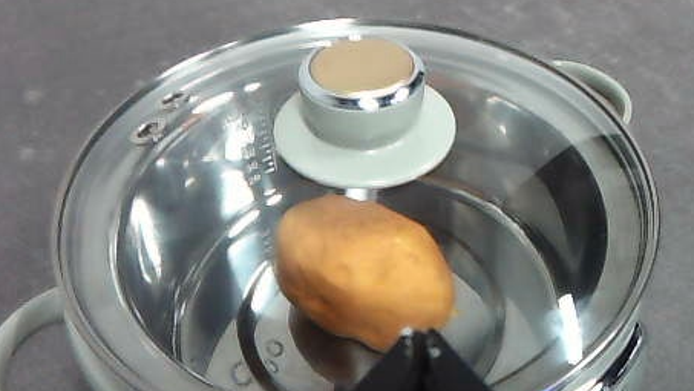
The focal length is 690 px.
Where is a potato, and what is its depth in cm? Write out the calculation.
Position in the image: (363, 269)
Endpoints: (277, 229), (449, 315)
Size in pixels = √((449 − 277)² + (315 − 229)²) = 192 px
Actual size ≈ 8.8 cm
Depth = focal length × actual size / size in pixels = 690 × 8.8 / 192 = 31.6 cm
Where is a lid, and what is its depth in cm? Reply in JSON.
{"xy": [567, 207], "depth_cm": 33.6}
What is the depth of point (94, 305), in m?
0.25
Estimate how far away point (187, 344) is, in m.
0.33
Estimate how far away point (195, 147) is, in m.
0.34
